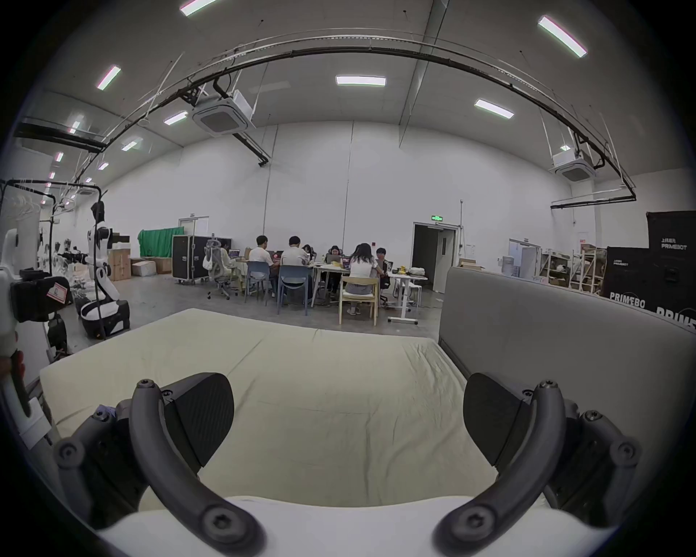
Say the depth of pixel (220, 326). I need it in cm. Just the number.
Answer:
122.8
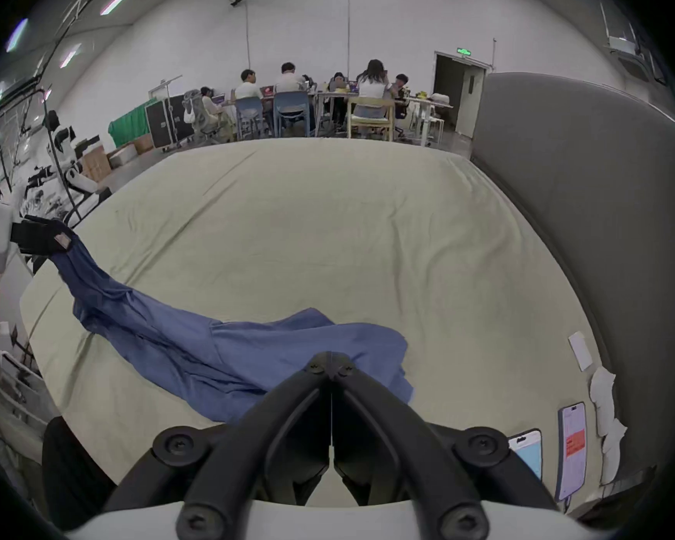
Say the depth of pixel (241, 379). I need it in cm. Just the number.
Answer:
19.7
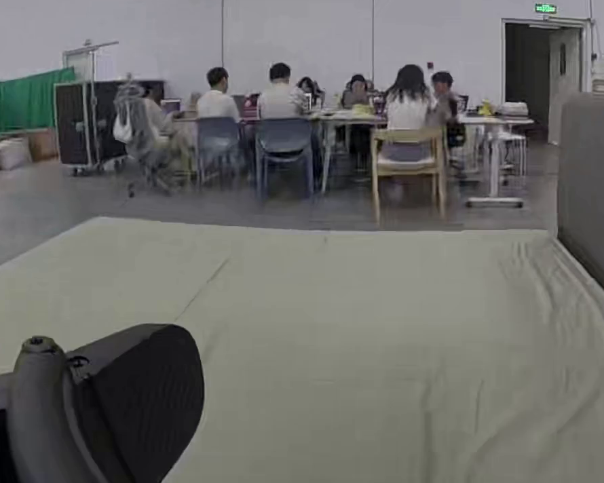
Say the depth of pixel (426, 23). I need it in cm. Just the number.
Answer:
505.0
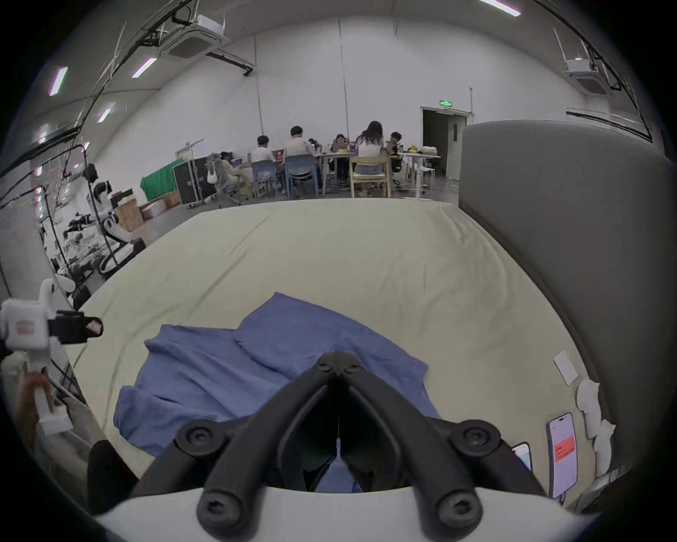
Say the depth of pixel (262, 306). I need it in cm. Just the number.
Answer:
45.1
